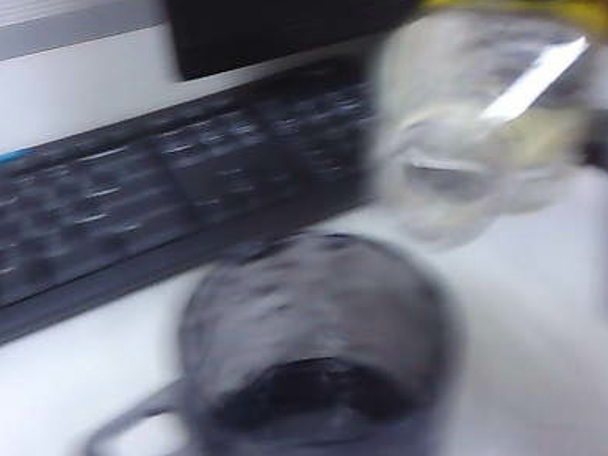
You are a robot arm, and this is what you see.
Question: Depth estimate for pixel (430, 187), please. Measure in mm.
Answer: 167 mm

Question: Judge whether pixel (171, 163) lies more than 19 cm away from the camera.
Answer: yes

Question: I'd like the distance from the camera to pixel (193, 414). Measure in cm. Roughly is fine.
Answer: 18 cm

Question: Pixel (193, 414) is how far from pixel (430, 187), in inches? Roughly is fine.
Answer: 3 in

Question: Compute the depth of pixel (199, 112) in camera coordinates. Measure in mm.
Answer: 425 mm

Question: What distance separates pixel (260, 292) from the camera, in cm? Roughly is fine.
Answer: 23 cm

